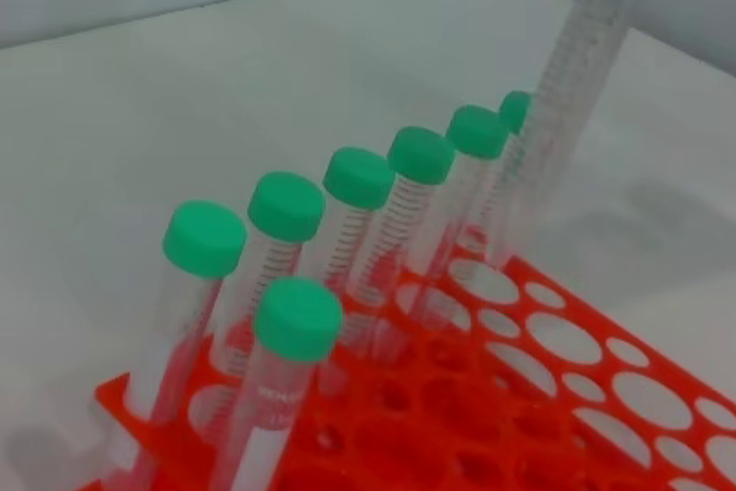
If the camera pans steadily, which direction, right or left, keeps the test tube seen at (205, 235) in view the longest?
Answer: left
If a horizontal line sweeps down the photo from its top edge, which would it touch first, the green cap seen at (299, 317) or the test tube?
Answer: the test tube
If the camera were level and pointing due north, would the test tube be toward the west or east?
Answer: west
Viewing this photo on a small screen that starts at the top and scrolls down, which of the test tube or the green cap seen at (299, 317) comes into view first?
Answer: the test tube
